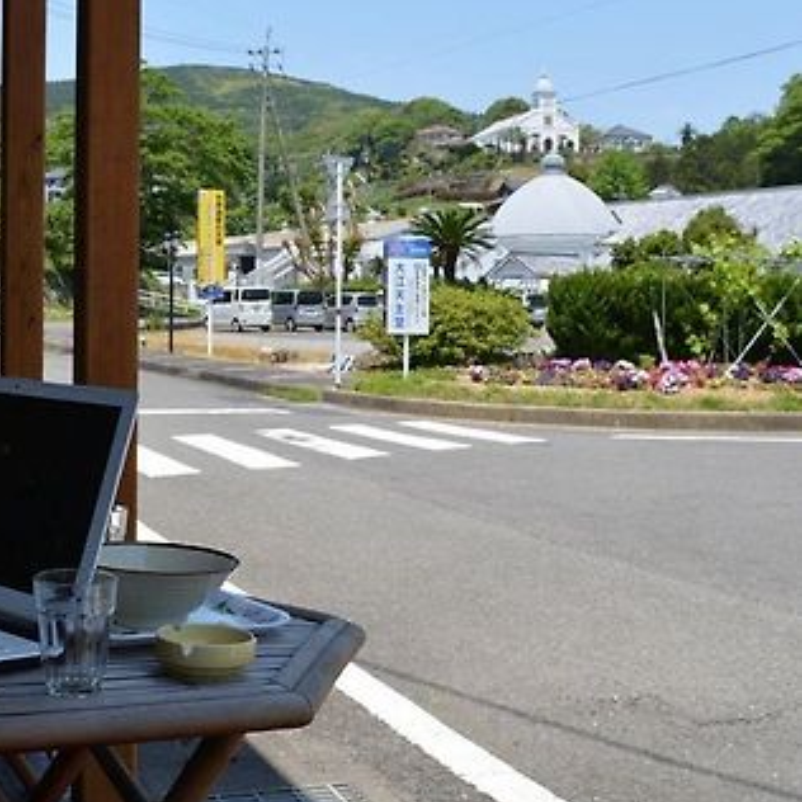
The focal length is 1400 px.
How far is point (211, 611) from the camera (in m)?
2.347
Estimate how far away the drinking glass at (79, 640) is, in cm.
194.9
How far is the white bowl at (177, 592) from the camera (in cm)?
221.5
